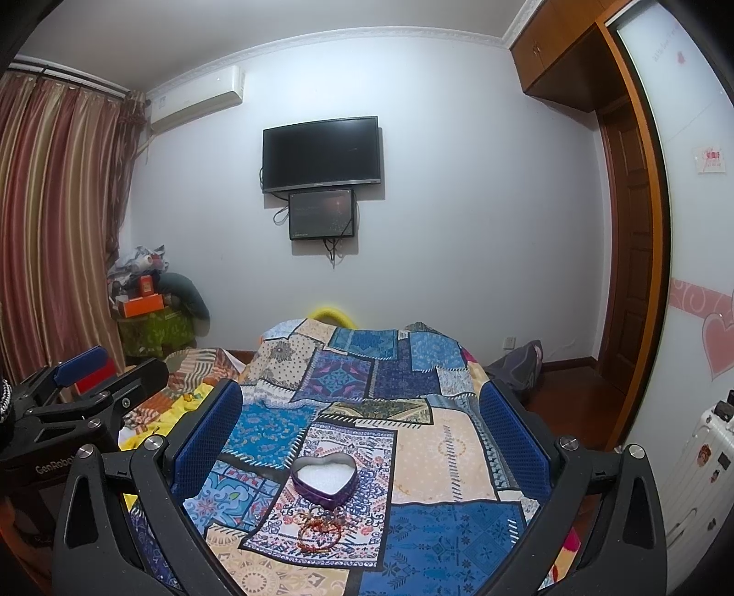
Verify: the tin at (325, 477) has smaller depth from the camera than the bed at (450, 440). yes
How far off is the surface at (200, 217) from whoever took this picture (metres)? 1.742 m
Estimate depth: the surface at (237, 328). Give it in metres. 1.883 m
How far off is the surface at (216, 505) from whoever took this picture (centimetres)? 30.5 cm
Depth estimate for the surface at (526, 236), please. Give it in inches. 61.8 in
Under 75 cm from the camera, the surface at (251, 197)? no
